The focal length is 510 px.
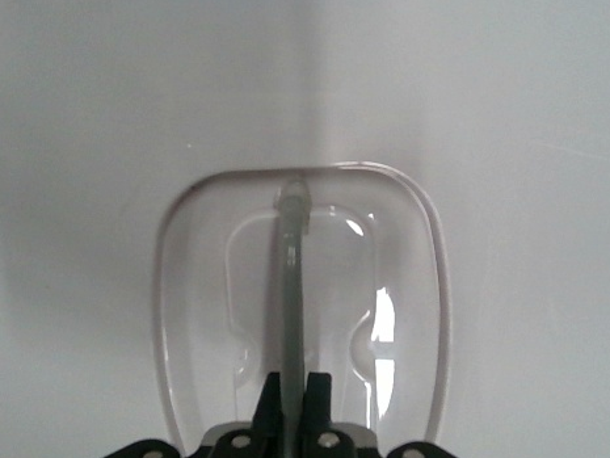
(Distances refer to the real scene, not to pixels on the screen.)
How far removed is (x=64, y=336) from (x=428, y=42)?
0.15 metres

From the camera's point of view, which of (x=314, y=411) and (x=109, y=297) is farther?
(x=109, y=297)

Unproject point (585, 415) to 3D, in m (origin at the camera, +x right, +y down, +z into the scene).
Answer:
(0.105, 0.070, 0.183)

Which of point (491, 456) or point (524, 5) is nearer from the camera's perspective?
point (524, 5)

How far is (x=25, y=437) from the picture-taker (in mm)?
189

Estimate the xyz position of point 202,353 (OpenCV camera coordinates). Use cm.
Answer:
(-3.4, 4.2, 17.4)

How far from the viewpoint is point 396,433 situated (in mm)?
177

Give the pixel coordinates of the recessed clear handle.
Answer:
(290,302)

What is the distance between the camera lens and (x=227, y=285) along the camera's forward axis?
169 mm

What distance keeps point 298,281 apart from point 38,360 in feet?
0.31

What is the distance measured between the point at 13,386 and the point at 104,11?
0.13 meters

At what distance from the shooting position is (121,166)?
164 mm

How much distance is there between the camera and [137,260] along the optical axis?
6.65 inches

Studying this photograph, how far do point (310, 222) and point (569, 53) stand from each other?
4.03 inches

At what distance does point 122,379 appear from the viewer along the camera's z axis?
0.18m

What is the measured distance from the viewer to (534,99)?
160 millimetres

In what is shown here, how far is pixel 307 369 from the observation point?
0.566ft

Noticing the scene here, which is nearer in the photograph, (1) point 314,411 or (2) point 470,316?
(1) point 314,411
